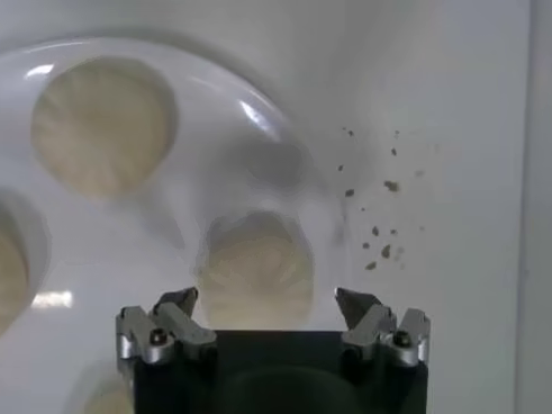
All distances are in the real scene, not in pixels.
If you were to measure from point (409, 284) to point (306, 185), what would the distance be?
129 mm

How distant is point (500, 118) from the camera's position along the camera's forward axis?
357 millimetres

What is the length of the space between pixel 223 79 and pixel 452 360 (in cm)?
30.1

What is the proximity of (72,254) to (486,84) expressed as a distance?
0.375m

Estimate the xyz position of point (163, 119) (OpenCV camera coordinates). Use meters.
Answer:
(-0.073, -0.056, 0.238)

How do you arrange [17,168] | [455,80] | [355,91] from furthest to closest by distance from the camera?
[455,80] > [355,91] > [17,168]

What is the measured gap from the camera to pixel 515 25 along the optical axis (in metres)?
0.366

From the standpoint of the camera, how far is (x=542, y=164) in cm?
36.3

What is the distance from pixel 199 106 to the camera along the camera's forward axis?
0.254 metres

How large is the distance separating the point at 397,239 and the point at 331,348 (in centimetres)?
18.3

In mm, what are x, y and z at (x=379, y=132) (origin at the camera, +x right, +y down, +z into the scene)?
(86, -62, 318)

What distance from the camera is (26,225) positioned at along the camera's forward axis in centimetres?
22.6

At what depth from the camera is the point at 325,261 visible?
11.31 inches

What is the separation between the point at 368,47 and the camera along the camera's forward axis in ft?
1.041

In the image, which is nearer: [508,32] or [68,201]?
[68,201]

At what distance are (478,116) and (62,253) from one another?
14.19 inches

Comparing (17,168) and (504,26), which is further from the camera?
(504,26)

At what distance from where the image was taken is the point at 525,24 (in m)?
0.370

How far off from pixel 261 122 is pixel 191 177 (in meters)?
0.063

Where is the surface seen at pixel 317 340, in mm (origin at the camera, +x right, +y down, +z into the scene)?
(18, 58, 162)

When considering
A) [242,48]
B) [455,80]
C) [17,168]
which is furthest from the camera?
[455,80]

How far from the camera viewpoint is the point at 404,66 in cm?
32.8

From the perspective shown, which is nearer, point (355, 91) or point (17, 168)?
point (17, 168)
